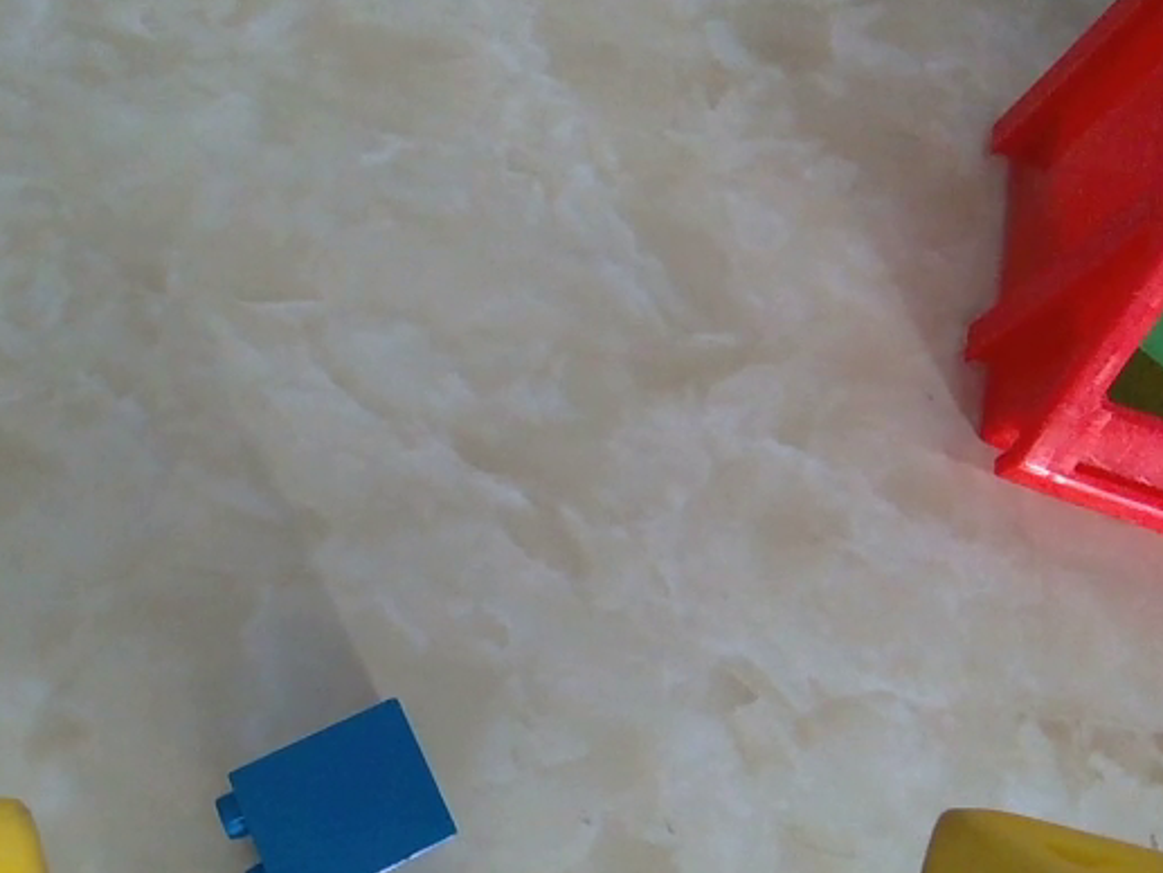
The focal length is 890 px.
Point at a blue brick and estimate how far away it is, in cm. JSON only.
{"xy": [338, 806], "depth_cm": 18.2}
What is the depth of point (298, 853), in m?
0.18
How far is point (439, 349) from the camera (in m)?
0.26
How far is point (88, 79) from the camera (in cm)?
26.7
